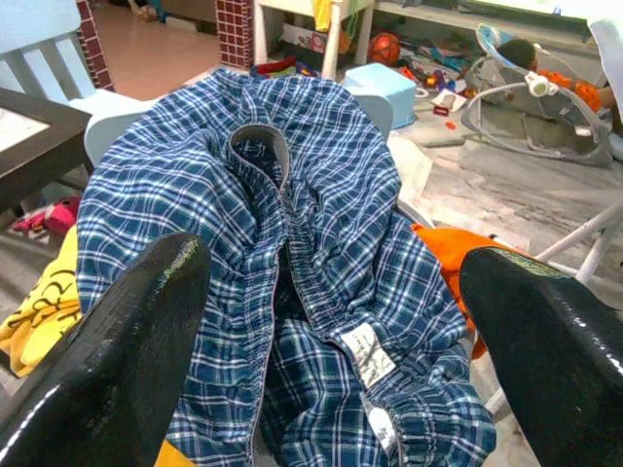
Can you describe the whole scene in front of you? A blue and white plaid garment is draped in front of me in a cluttered room, with orange and yellow fabric nearby. Behind it are pale blue chair parts, an orange ball and many small colourful items scattered on the floor. A dark-topped table stands on the left, and a baby-bouncer-like seat is at the back right.
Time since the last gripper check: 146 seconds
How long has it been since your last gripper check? 146 seconds
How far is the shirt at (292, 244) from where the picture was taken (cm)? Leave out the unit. 29.0
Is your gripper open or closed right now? My gripper is open.
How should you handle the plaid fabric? Pinch a fold and lift gently
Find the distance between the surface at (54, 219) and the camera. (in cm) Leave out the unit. 109.2
